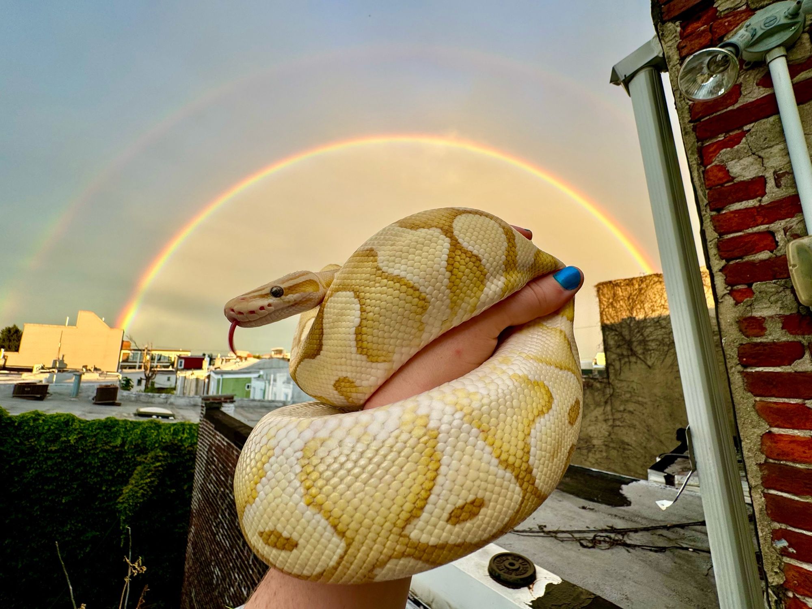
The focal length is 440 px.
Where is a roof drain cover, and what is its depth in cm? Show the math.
Position in the image: (511, 570)
Opposite edges: (488, 563), (535, 575)
Size in the image = sqrt((535 - 488)**2 + (575 - 563)**2) = 49 px
Physical size ~ 14.0 cm
Distance = focal length * physical size / size in the image = 440 * 14.0 / 49 = 125.7 cm
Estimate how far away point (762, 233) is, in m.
0.933
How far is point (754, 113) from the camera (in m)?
0.967
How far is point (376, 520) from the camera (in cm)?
52.6
